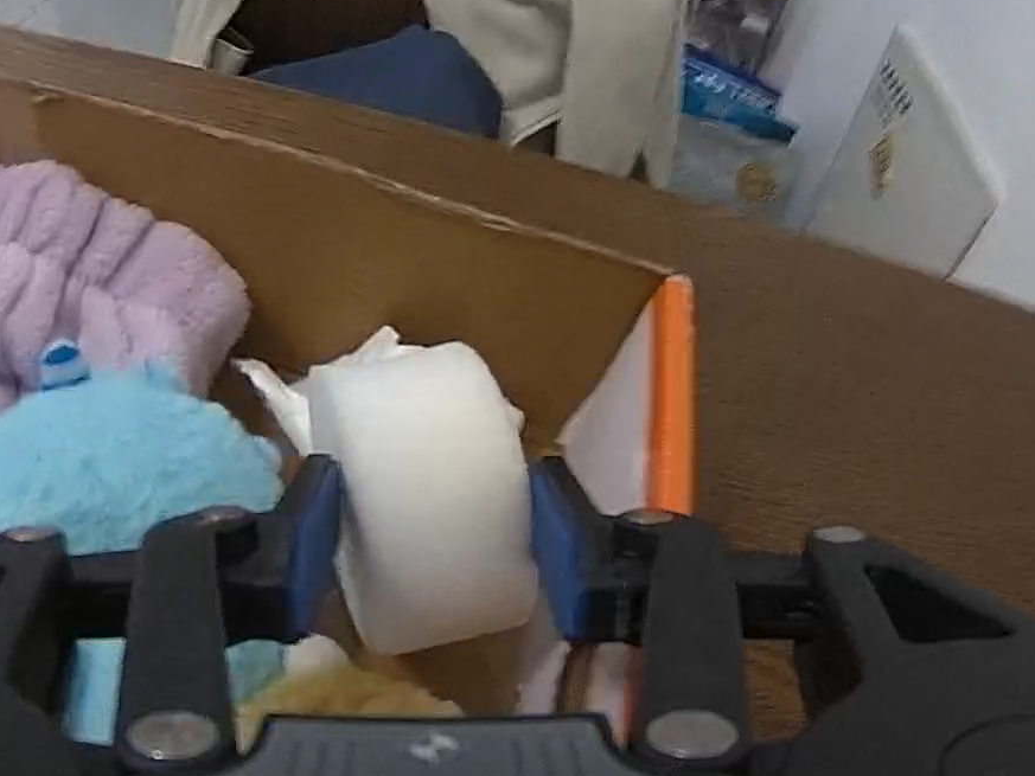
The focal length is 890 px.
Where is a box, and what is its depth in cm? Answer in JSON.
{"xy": [582, 331], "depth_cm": 21.3}
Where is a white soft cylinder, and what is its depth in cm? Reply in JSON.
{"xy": [423, 437], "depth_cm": 14.0}
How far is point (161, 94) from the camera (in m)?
0.34
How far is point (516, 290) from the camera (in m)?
0.21
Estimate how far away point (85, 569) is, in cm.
9.0
